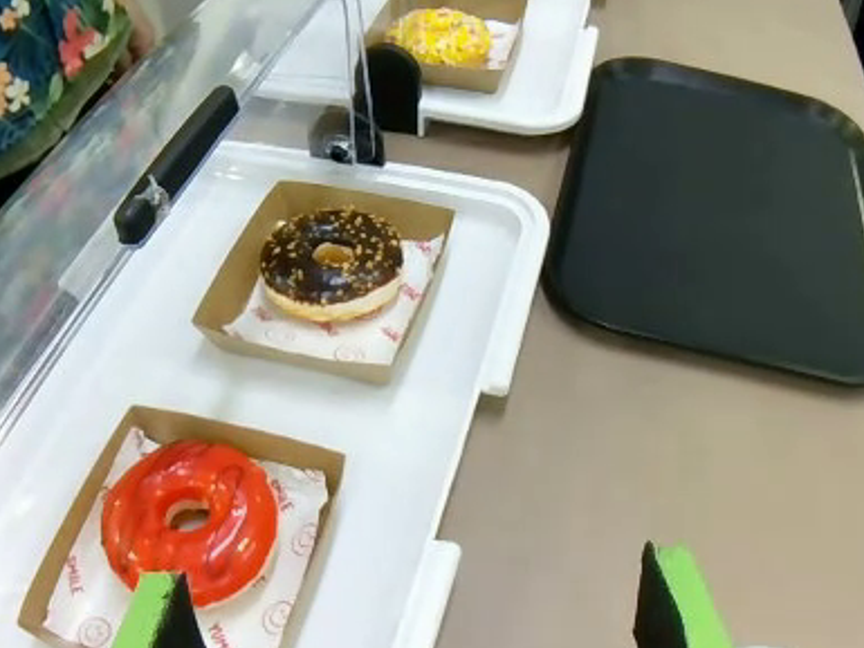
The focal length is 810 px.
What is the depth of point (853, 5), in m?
1.743
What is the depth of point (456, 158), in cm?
62.9
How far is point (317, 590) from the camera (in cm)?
40.2
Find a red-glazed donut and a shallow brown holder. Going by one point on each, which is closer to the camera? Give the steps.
Red-glazed donut: pixel (182, 478), depth: about 40.7 cm
Shallow brown holder: pixel (416, 220), depth: about 55.5 cm
Depths: 40.7 < 55.5
Answer: red-glazed donut
